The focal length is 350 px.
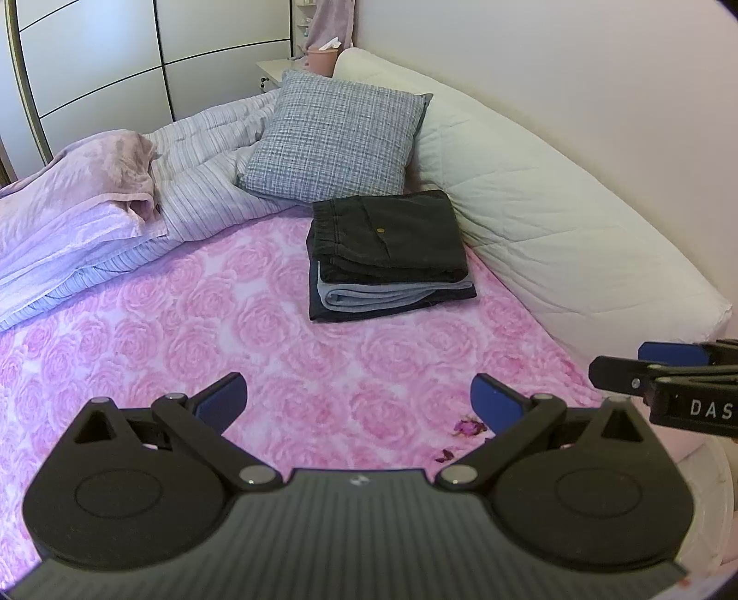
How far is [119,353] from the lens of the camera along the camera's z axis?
22.97 inches

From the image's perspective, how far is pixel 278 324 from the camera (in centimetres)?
64.6

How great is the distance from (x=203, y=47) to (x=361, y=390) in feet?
7.252

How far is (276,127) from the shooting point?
2.533 feet

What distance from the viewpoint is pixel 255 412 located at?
1.770 ft

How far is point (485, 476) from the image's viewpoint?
61 mm

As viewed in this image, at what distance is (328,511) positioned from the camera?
0.052 m

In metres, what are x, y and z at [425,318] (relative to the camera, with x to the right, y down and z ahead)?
(0.123, 0.032, 0.648)

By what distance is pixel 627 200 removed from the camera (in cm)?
56.7

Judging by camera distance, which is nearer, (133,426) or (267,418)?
(133,426)

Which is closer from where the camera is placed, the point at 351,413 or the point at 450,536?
the point at 450,536

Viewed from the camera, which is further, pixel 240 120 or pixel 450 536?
pixel 240 120

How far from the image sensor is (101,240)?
1.958 feet

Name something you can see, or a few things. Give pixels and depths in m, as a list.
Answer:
- pink rose-patterned bedspread [162, 351]: 0.596 m

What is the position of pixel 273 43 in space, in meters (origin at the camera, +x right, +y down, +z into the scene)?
(-0.565, -1.684, 1.774)

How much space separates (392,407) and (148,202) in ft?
2.151

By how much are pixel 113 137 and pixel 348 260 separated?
0.735 m

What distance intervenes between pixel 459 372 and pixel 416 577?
0.556 metres
